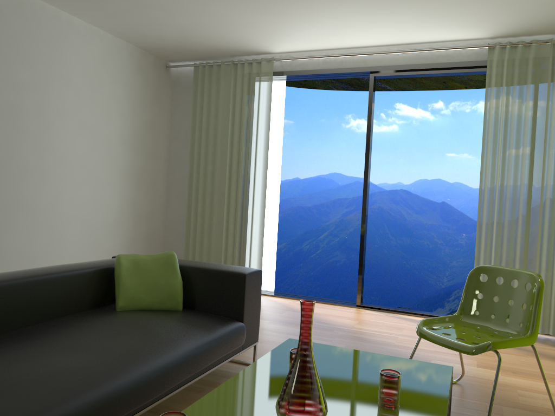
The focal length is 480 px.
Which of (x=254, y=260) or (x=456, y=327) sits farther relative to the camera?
(x=254, y=260)

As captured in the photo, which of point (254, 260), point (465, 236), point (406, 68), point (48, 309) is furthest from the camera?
point (465, 236)

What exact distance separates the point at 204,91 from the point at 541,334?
424 cm

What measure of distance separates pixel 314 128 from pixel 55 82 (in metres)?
7.48

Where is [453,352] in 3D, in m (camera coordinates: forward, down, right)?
(3.60, 1.08, 1.32)

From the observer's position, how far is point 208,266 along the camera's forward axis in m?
3.01

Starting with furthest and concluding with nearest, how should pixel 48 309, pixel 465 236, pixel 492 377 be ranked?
pixel 465 236, pixel 492 377, pixel 48 309

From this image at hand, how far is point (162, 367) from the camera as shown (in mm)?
2055

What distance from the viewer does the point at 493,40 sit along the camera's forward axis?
4.41 metres

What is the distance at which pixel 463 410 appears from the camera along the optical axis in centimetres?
256

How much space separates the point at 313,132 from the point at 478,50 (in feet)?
22.0

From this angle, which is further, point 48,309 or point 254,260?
point 254,260

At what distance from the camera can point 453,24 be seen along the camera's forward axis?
13.4 feet

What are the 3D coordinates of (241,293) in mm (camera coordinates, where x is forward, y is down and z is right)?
(2855, 507, -214)

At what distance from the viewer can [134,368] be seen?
1.95 metres

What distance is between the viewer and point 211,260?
544 cm

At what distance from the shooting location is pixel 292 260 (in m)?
11.1

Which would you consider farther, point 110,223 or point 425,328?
point 110,223

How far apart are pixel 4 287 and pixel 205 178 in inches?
134

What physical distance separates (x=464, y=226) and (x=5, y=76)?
911 cm

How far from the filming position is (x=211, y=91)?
5512 mm

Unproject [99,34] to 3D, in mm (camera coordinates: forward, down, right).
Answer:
(4690, -1695, -1737)

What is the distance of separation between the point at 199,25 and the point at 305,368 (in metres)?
3.75
